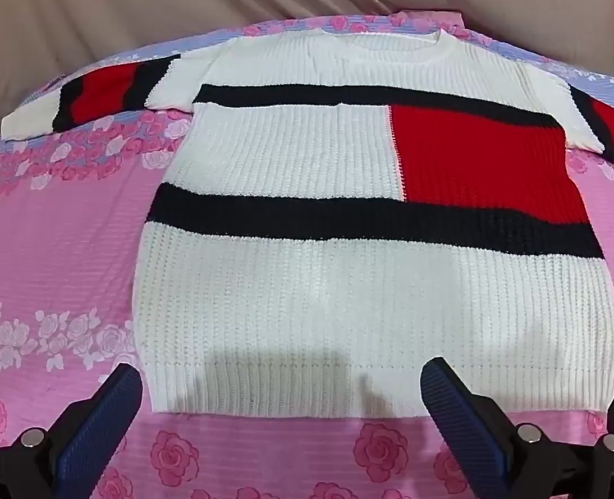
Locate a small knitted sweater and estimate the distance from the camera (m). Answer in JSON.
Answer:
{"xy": [363, 302], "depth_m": 0.244}

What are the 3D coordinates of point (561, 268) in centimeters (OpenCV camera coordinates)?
(22.5, 1.4, 24.4)

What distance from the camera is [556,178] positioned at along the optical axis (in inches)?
12.05

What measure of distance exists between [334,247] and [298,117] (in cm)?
17.7

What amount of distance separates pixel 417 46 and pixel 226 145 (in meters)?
0.341

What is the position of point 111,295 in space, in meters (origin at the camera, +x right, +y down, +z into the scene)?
(-0.166, 0.038, 0.260)

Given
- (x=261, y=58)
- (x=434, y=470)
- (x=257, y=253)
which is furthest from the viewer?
(x=261, y=58)

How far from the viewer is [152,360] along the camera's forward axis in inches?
8.74

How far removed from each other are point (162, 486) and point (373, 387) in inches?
6.30

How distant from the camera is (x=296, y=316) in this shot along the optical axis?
240mm

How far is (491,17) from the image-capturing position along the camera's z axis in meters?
0.466

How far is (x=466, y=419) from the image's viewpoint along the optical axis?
0.256ft

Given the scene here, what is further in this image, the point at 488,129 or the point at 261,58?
the point at 261,58

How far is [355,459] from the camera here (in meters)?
0.190

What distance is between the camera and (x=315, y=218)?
0.942ft

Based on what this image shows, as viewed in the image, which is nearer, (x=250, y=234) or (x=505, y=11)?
(x=250, y=234)

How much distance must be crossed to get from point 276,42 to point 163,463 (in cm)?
52.9

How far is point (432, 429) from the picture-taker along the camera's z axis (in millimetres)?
199
